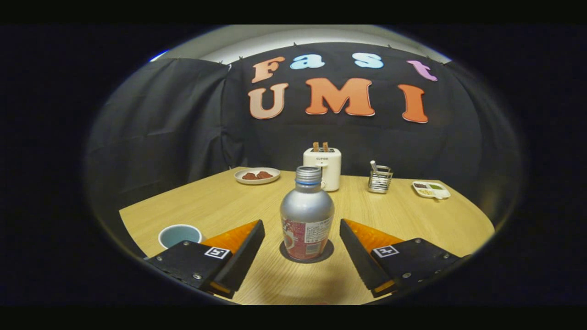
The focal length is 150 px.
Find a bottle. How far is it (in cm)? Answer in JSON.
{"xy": [307, 214], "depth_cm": 16.9}
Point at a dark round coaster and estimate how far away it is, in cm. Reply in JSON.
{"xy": [283, 251], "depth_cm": 23.8}
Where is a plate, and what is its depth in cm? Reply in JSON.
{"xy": [257, 175], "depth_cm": 68.9}
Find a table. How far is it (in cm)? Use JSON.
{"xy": [413, 219], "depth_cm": 28.4}
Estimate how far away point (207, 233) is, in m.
0.263
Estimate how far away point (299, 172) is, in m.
0.177
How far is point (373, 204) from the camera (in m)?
0.416
